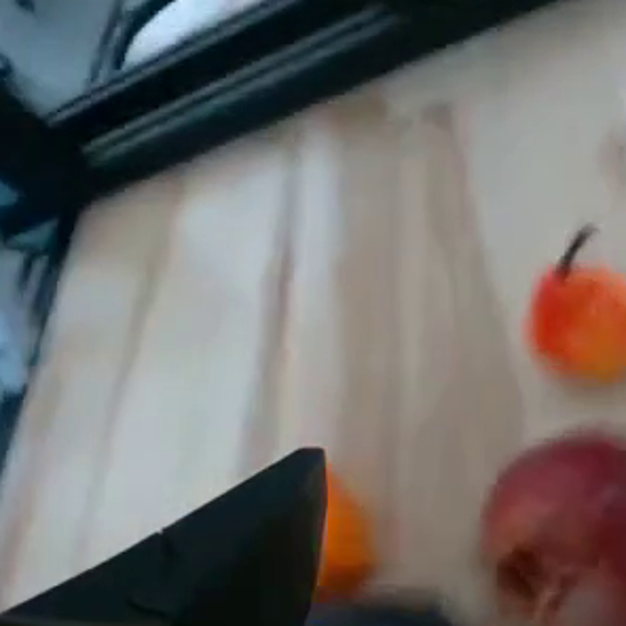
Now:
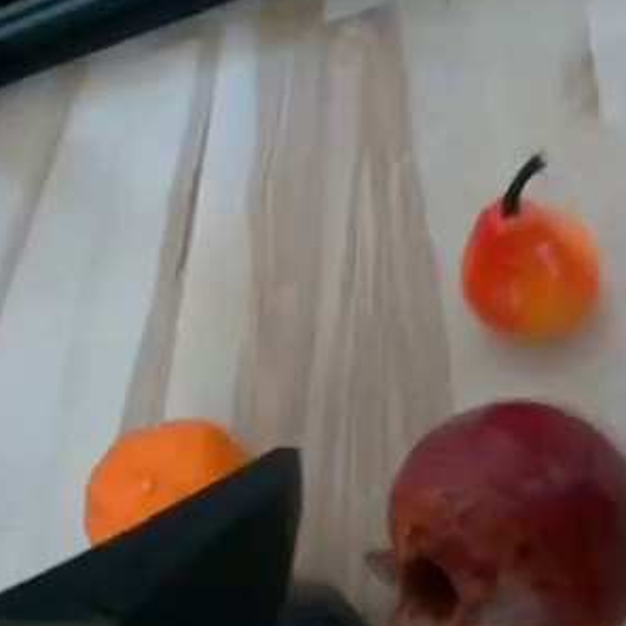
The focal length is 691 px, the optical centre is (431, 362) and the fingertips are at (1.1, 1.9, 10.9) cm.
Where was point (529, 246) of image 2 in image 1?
[584, 301]
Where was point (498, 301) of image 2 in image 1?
[559, 348]
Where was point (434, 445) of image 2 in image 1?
[514, 473]
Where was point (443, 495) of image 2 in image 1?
[523, 511]
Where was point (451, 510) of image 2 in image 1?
[531, 523]
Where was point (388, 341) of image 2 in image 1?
[465, 391]
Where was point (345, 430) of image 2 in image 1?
[435, 466]
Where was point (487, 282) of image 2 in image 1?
[549, 333]
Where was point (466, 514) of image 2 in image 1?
[543, 526]
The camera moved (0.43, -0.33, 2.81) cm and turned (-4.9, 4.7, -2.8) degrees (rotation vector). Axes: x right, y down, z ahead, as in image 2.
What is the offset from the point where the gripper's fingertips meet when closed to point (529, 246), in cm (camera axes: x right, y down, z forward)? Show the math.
Same point in image 1: (584, 301)
Lens distortion: small
With the camera's turn undone = (584, 301) rotated by (4.9, -4.7, 2.8) degrees = (531, 248)
Shift in x = 531 − 529 = 2 px, too small to triangulate
Estimated depth ≈ 14.2 cm
Right of the camera = (x − centre x) × depth ÷ focal length = (529 − 431) × 14.2 ÷ 691 = 2.0 cm
Down from the camera = (y − centre y) × depth ÷ focal length = (246 − 362) × 14.2 ÷ 691 = -2.4 cm
From the fingertips = (right, down, depth) − fingertips = (2.0, -2.4, 14.2) − (1.1, 1.9, 10.9) = (0.9, -4.3, 3.3) cm
Between the fingers? no
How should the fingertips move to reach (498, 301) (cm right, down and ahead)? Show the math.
Same point in image 1: (559, 348)
Lens distortion: small
With the camera's turn undone = (559, 348) rotated by (4.9, -4.7, 2.8) degrees = (504, 294)
Shift in y = 294 − 301 = -7 px, too small to triangulate
Estimated depth ≈ 14.9 cm
Right of the camera = (x − centre x) × depth ÷ focal length = (498 − 431) × 14.9 ÷ 691 = 1.4 cm
Down from the camera = (y − centre y) × depth ÷ focal length = (301 − 362) × 14.9 ÷ 691 = -1.3 cm
From the fingertips = (right, down, depth) − fingertips = (1.4, -1.3, 14.9) − (1.1, 1.9, 10.9) = (0.3, -3.2, 4.0) cm
Between the fingers? no
